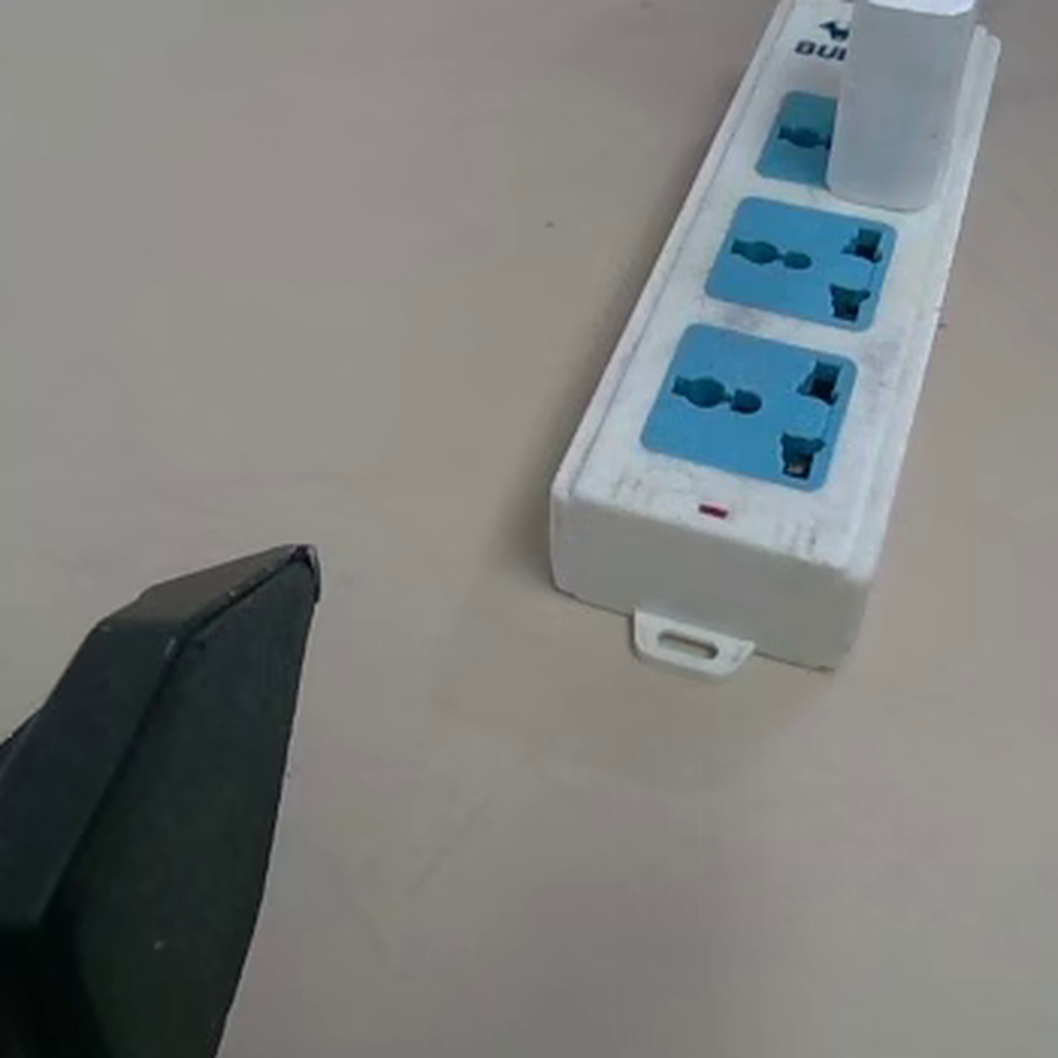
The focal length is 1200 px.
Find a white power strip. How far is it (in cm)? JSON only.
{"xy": [723, 488], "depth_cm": 21.6}
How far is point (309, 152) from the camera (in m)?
0.324
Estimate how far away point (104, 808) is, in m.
0.063
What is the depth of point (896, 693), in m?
0.225
